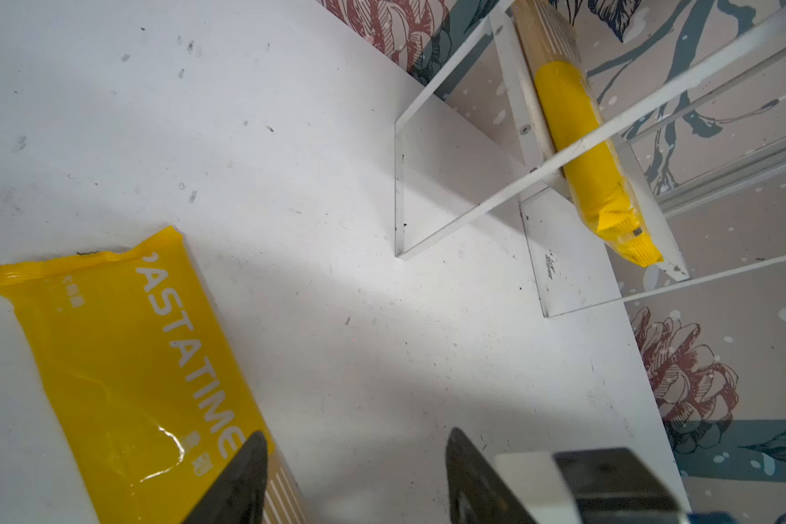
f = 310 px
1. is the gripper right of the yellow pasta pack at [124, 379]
yes
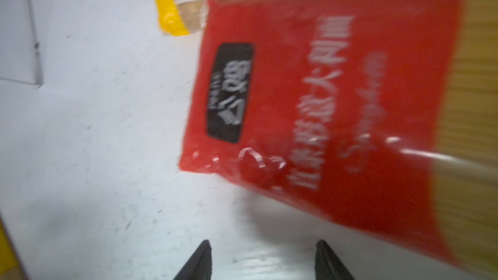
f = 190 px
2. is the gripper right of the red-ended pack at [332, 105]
no
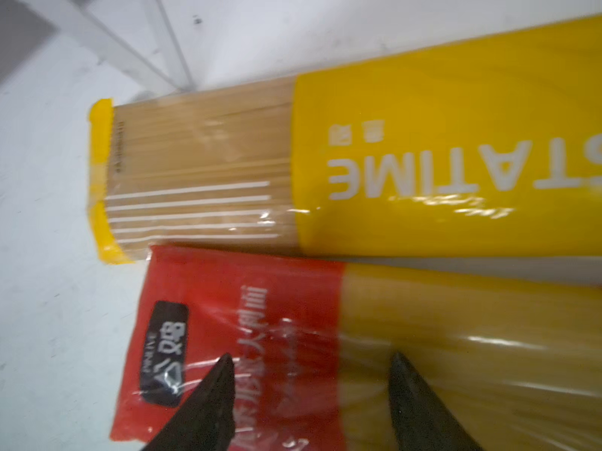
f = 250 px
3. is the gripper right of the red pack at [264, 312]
yes
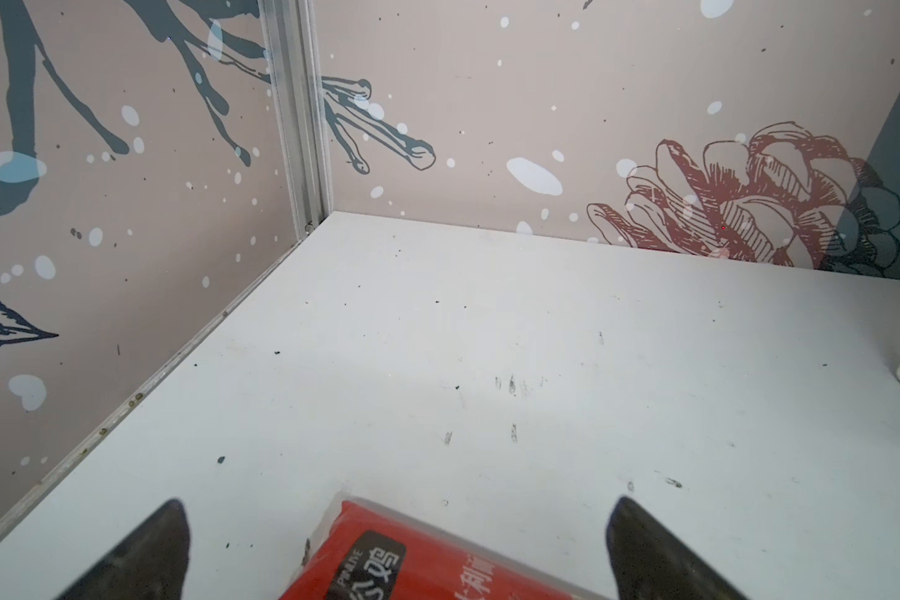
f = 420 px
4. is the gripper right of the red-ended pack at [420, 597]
no
